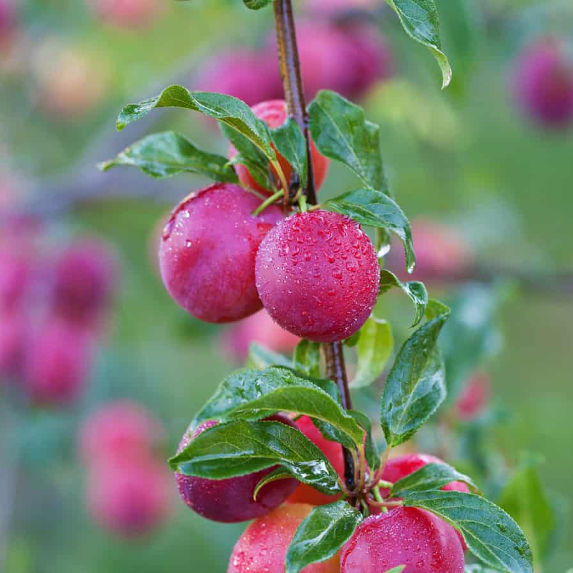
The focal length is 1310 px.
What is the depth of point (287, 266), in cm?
36.1
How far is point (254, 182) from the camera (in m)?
0.408
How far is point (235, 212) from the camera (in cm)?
38.8
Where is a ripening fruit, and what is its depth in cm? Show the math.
Location: (215, 252)
Edge pixels: (203, 319), (226, 183)
Span in the image = √((226 - 203)² + (319 - 183)²) = 138 px
Real span ≈ 4.1 cm
Depth = focal length × real span / span in the image = 1310 × 4.1 / 138 = 38.9 cm
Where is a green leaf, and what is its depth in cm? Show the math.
Location: (256, 454)
Edge pixels: (170, 458), (329, 463)
Span in the image = √((329 - 170)² + (463 - 458)²) = 159 px
Real span ≈ 4.5 cm
Depth = focal length × real span / span in the image = 1310 × 4.5 / 159 = 37.1 cm
